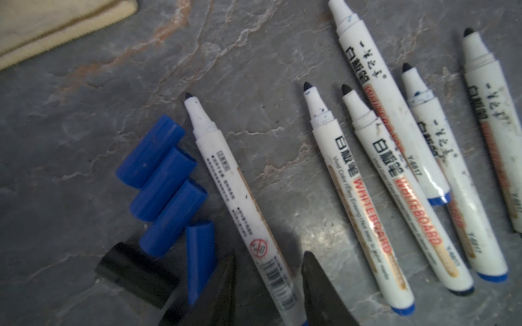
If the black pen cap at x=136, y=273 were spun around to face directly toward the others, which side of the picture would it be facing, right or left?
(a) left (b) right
(b)

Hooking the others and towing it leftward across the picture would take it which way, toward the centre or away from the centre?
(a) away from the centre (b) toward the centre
(b)

